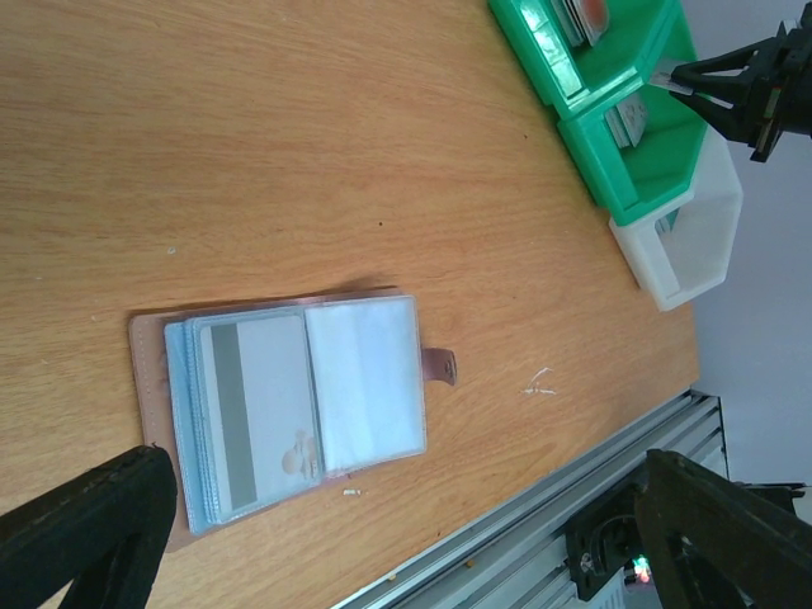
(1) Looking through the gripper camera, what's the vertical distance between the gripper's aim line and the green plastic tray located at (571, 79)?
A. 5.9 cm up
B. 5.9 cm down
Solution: A.
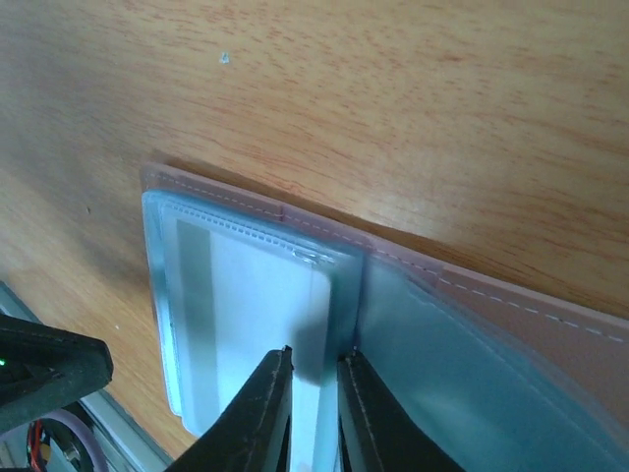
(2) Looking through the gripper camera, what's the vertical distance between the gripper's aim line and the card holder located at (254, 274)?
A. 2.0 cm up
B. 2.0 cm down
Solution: A.
